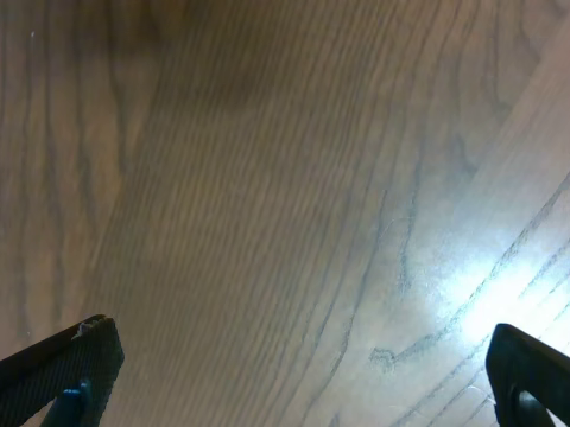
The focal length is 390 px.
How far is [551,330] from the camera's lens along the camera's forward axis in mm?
227

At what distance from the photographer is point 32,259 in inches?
9.68

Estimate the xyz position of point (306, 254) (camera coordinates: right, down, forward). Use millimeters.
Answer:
(13, 24, 228)

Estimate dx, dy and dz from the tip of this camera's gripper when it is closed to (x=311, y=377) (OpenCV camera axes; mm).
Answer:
(14, 73, 155)

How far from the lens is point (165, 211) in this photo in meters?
0.229

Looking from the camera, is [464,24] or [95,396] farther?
[464,24]

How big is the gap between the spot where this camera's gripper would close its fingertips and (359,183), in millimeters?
136

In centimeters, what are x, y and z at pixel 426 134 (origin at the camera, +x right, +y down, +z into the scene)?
(7.7, -4.3, 20.5)

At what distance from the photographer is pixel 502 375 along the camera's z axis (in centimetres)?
8.7

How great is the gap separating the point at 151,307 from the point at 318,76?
173 mm

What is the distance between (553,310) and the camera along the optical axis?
22.3 cm

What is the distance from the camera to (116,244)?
0.781ft

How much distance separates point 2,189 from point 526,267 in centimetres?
31.4

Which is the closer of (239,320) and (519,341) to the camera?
(519,341)

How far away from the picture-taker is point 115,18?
205mm

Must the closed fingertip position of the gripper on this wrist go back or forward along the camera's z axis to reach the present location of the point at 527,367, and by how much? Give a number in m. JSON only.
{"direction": "back", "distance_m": 0.018}

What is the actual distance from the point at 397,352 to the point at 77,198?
8.54 inches

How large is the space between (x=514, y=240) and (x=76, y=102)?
260mm

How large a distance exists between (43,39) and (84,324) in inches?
7.61

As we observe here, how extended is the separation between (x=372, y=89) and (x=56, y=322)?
0.804 feet

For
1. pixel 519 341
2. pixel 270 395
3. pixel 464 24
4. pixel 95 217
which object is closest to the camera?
pixel 519 341

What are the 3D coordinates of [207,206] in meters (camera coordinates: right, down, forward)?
(-0.045, -0.004, 0.226)

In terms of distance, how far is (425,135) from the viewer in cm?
20.5

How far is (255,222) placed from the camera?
0.742ft

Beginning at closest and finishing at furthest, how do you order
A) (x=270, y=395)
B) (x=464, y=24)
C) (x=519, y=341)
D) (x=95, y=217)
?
(x=519, y=341) → (x=464, y=24) → (x=95, y=217) → (x=270, y=395)

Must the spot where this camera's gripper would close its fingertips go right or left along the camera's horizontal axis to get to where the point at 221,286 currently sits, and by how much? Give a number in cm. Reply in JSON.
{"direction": "left", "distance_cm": 4.2}

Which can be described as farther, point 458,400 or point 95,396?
point 458,400
